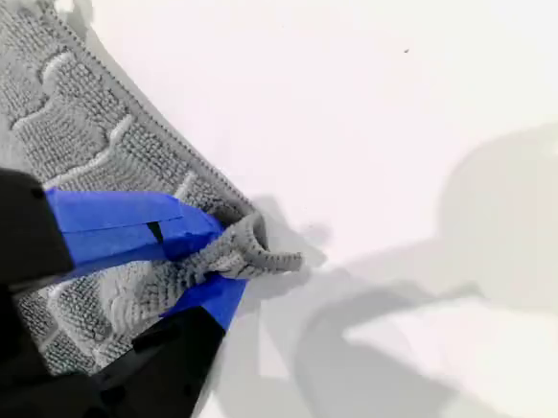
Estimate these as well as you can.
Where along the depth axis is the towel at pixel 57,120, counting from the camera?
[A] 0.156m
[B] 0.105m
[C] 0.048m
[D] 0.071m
A
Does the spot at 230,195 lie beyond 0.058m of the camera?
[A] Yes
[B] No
A
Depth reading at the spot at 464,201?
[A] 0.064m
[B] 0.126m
B
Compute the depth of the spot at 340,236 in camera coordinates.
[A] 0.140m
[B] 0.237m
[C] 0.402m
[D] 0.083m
A
